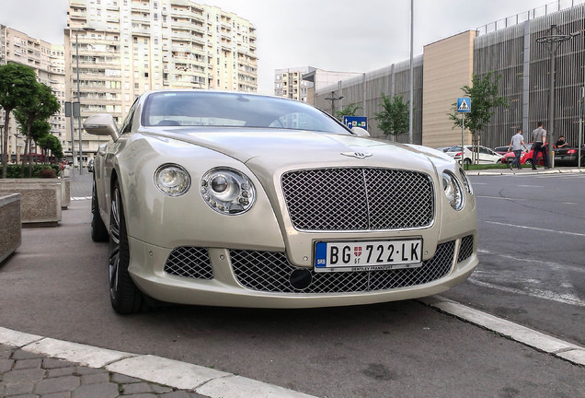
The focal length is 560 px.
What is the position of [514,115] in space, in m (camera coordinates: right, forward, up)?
(18.00, 45.34, 6.75)

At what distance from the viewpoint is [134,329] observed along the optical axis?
2.88 m

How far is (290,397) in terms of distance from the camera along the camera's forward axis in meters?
2.08

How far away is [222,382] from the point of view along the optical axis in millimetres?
2207

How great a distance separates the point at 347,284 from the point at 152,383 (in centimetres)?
103

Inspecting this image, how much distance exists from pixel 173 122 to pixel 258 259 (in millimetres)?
1615

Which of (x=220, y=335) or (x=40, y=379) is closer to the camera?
(x=40, y=379)

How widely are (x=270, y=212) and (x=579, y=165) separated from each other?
25838 millimetres

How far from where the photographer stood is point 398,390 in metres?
2.19

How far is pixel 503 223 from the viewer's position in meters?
7.26

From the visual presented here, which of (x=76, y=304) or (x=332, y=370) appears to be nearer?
(x=332, y=370)

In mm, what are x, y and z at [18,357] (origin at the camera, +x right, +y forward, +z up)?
(-1210, 2475, -698)

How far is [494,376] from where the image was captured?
2.35 metres

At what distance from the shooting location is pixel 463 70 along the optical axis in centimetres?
5116

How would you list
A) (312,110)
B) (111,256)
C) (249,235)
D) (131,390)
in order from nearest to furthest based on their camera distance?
(131,390), (249,235), (111,256), (312,110)

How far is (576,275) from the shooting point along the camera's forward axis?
4.22m

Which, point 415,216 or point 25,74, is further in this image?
point 25,74

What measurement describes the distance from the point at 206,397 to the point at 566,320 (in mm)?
2133

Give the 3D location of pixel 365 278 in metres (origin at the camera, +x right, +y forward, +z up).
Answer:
(0.36, 2.77, -0.39)

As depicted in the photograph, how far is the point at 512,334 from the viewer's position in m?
2.84

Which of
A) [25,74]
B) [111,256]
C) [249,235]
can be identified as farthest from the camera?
[25,74]

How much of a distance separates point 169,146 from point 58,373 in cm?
121

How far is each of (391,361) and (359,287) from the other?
412mm
